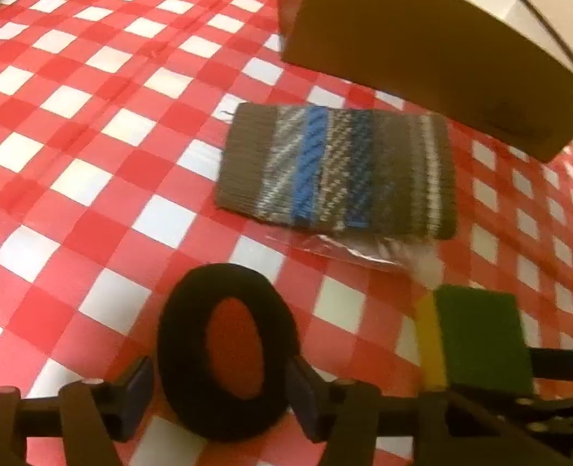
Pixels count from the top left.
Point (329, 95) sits 32cm from the camera.
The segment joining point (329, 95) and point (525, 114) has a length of 21cm.
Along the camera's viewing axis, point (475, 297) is 22cm out.
